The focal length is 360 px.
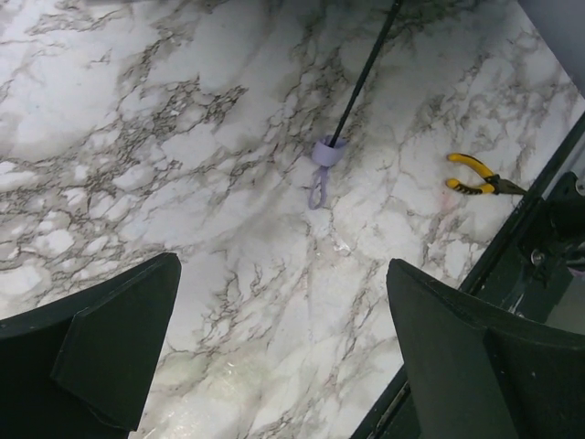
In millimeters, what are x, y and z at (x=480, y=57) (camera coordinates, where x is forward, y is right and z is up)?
(585, 306, 275)

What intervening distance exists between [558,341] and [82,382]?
10.2 centimetres

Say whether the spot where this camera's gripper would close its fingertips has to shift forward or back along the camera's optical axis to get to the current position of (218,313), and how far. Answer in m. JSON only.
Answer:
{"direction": "forward", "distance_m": 0.221}

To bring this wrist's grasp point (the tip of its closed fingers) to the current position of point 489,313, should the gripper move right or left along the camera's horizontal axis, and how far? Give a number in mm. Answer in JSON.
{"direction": "right", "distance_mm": 55}

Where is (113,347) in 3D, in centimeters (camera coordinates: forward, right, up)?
(9.7, -4.9, -3.4)

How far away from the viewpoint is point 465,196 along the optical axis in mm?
522

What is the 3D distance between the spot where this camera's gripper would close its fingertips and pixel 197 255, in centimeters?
24.2

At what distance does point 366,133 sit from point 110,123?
305 mm

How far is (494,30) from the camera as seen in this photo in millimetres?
610

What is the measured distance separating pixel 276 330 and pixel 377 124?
298 mm

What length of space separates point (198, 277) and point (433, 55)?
0.477 m

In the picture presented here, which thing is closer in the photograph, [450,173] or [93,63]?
[93,63]

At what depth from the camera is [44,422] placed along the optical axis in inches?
2.89

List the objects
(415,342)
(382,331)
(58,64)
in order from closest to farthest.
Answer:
(415,342), (58,64), (382,331)

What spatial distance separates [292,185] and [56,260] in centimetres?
25.0

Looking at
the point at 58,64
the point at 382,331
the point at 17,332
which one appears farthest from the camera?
the point at 382,331

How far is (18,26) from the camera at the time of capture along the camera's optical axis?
34.6 cm

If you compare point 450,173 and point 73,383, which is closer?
point 73,383

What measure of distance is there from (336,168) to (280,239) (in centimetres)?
11.8

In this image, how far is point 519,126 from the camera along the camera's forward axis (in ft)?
1.943

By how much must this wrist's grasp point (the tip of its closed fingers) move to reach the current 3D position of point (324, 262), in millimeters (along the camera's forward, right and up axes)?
(274, 41, -27)

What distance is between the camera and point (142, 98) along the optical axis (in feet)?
1.237

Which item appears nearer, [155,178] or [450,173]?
[155,178]

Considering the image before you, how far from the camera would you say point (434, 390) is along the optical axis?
0.098 metres

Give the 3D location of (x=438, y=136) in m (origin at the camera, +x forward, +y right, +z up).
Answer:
(0.521, 0.210, 0.127)

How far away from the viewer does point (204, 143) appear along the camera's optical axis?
394 mm

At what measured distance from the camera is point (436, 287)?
108 mm
